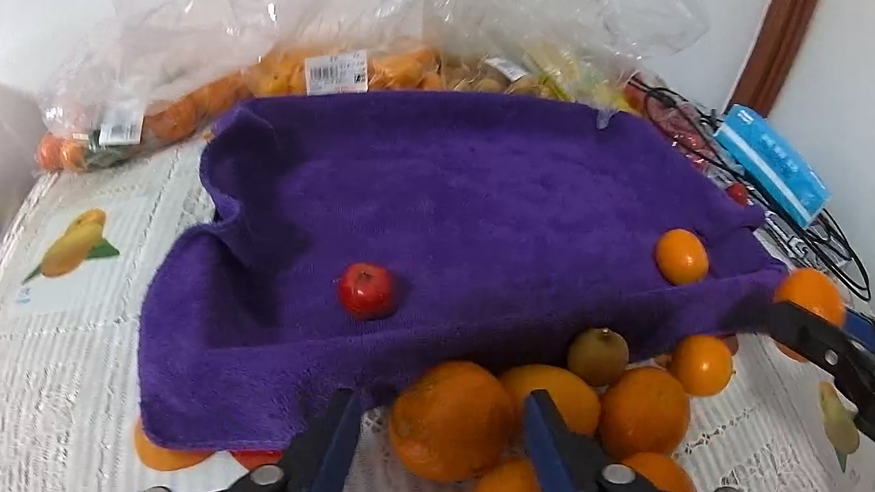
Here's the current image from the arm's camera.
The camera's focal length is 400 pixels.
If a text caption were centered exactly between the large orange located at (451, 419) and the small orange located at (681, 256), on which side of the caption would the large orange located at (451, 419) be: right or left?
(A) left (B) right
(A)
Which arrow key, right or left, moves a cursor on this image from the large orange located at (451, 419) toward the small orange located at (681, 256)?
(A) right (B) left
(A)
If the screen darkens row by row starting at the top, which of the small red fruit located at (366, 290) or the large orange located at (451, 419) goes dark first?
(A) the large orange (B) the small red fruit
(B)
